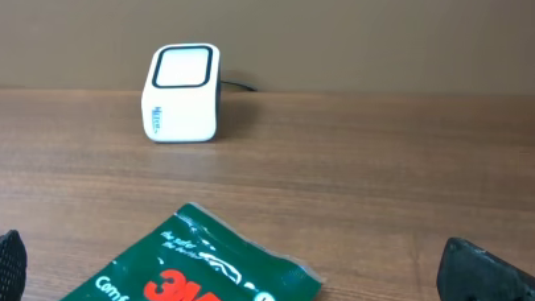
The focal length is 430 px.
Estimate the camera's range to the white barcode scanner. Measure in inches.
~20.3 in

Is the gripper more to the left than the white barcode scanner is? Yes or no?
no

